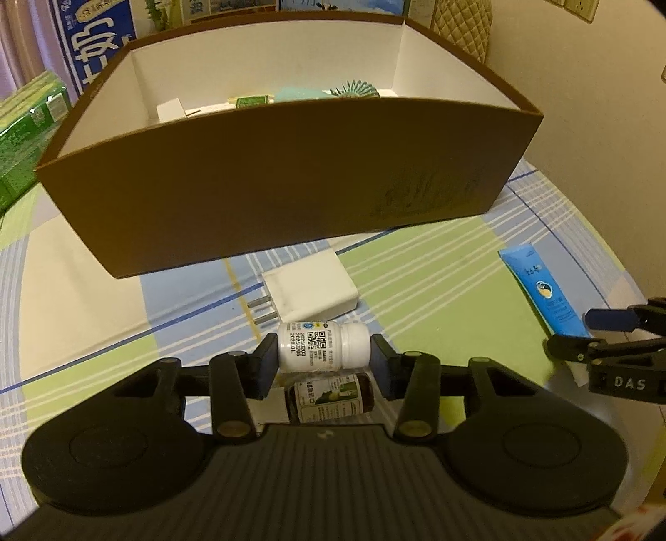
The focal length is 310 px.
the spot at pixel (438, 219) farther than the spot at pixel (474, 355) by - 61 mm
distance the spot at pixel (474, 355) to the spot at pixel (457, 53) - 281 mm
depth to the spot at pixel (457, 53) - 238 mm
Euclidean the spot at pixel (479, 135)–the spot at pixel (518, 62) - 757 mm
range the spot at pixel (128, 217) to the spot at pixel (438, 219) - 239 mm
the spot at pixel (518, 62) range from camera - 592 mm
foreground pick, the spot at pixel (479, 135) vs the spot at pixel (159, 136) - the spot at pixel (159, 136)
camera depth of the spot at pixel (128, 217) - 162 mm
